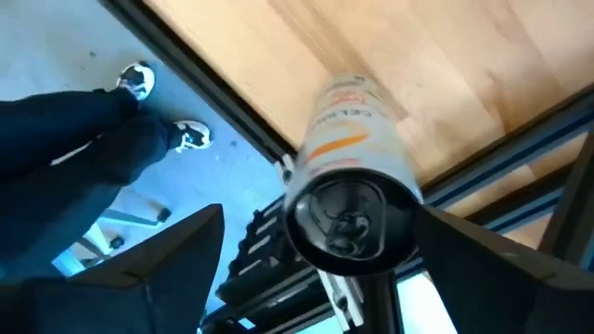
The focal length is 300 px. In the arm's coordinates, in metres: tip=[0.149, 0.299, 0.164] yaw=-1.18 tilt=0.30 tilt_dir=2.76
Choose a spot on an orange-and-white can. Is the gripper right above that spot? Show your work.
Orange-and-white can: at (353, 167)
Going straight down, the gripper lands at: (327, 215)
Gap right in the image ≈ 0.008 m
Gap up in the image ≈ 0.019 m
Image right, in the arm's axes = (cos(yaw), sin(yaw)) = (cos(-1.18), sin(-1.18)) = (0.381, -0.925)
Image up, in the arm's axes = (-sin(yaw), cos(yaw)) = (0.925, 0.381)
Move = gap right · image right + gap up · image up = 0.008 · (0.381, -0.925) + 0.019 · (0.925, 0.381) = (0.021, 0.000) m
Target = tip + move = (0.149, 0.299) + (0.021, 0.000) = (0.170, 0.299) m
Distance to move = √(0.021² + 0.000²) = 0.021 m
Lined up (within 0.02 m)? 0.021 ≥ 0.02, so no
